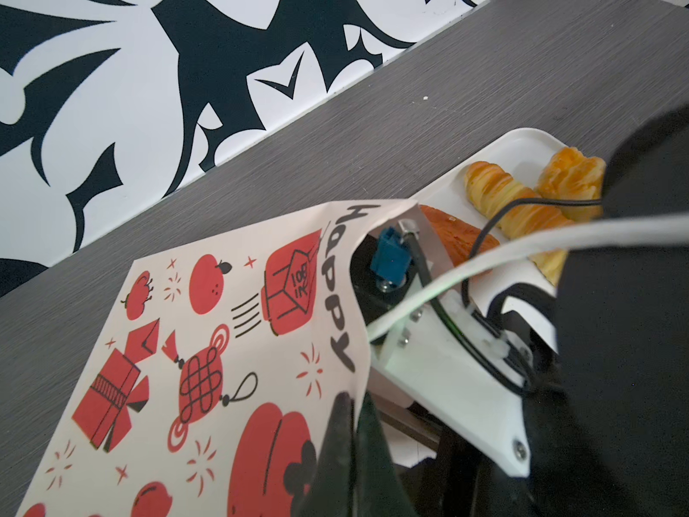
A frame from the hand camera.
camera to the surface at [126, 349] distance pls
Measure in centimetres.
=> 21.5
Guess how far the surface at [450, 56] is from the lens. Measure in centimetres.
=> 45.8
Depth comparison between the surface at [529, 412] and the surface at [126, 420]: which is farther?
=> surface at [126, 420]
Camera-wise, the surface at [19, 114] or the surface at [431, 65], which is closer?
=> surface at [19, 114]
